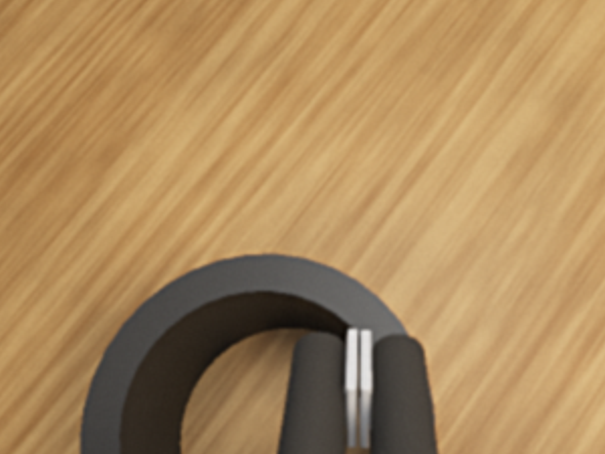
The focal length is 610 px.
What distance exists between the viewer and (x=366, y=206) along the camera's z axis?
234mm

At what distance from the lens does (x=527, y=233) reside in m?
0.22

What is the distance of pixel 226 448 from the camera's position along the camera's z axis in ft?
0.68

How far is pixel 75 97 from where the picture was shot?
0.904 feet

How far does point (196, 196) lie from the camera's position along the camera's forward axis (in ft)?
0.81

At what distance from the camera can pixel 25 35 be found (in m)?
0.29
